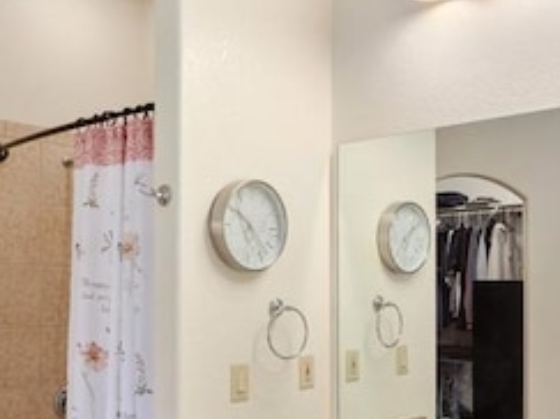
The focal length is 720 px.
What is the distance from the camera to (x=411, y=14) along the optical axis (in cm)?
243

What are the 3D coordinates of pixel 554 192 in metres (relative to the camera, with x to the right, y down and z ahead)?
(0.80, -0.04, 2.09)

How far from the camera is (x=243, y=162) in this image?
2302 millimetres

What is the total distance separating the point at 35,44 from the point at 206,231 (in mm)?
1945

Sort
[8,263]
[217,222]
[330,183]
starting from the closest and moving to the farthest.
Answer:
[217,222] → [330,183] → [8,263]

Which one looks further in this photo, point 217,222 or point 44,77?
point 44,77

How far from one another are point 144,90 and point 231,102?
6.05ft

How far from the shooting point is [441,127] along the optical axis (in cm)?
233

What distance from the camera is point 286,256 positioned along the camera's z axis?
94.3 inches

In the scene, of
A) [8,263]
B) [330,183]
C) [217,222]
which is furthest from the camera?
[8,263]

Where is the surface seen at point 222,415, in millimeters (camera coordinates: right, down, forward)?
(-175, 633, 2141)

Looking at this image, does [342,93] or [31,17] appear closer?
[342,93]

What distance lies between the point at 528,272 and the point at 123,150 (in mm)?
1408

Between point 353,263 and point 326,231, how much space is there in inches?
5.9

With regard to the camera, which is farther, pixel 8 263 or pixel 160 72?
pixel 8 263

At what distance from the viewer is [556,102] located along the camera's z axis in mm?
2058

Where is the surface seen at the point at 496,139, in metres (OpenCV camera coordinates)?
(0.66, -0.20, 2.21)

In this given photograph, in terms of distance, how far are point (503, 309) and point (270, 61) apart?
1.09 meters

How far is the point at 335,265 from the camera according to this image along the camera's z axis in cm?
254

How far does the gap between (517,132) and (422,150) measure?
1.09 ft

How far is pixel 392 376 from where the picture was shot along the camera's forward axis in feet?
7.96

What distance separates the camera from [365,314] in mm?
2496

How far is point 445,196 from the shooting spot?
91.9 inches
